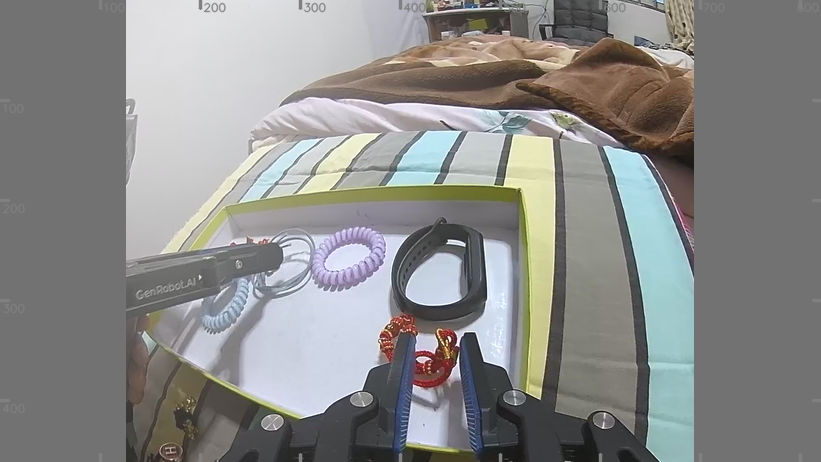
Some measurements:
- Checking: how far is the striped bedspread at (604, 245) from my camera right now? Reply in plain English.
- The striped bedspread at (604, 245) sits about 16.7 cm away.
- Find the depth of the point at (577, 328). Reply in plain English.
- Looks like 13.2 cm.
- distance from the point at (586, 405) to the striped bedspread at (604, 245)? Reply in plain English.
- Best guess: 11.1 cm.
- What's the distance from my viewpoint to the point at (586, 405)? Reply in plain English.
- The depth is 10.0 cm.
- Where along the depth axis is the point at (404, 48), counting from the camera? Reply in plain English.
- It's 190.6 cm away.
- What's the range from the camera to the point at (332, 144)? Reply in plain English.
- Close to 37.4 cm.
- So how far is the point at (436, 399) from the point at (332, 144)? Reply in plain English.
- Just about 34.1 cm.
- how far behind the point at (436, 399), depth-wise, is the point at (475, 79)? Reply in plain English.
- The point at (475, 79) is farther by 47.6 cm.
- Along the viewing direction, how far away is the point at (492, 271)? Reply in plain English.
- Close to 17.1 cm.
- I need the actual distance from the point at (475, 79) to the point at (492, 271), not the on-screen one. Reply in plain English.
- It comes to 57.5 cm.
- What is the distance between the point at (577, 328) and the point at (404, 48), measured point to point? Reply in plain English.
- Best guess: 228.4 cm.
